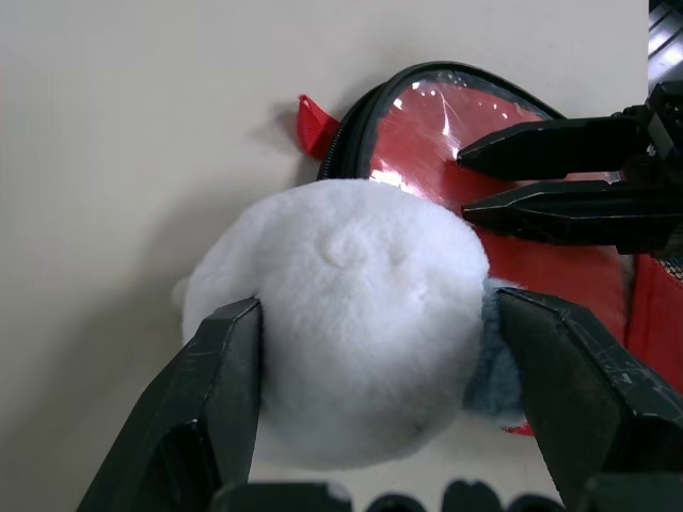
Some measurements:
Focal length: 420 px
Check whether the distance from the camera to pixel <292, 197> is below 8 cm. no
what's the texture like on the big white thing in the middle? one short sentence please it looks soft and fuzzy, like short plush fur.
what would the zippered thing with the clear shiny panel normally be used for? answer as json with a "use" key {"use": "holding and carrying small items"}
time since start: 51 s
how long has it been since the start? 51 seconds
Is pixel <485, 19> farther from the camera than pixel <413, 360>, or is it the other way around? pixel <485, 19>
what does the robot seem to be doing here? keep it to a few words picking up a soft toy
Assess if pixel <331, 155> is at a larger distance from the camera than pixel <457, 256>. yes
